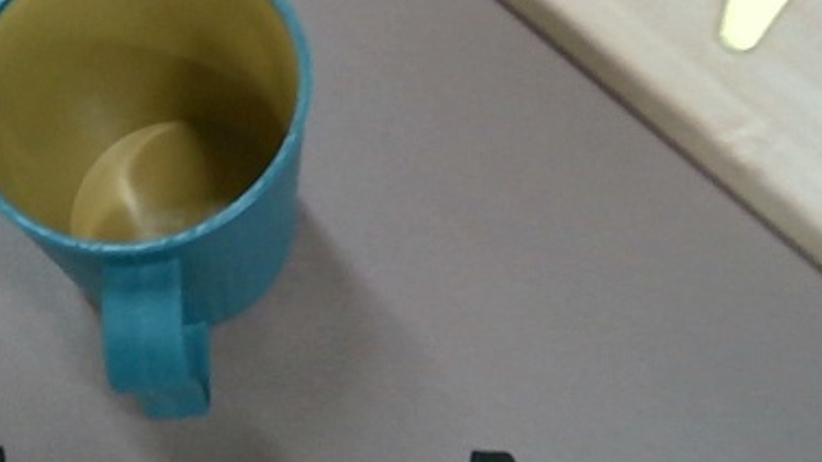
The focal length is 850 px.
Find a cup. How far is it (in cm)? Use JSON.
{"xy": [136, 114], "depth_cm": 28.1}
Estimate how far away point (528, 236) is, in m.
0.280
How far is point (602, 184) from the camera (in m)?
0.287
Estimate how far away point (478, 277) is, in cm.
27.5
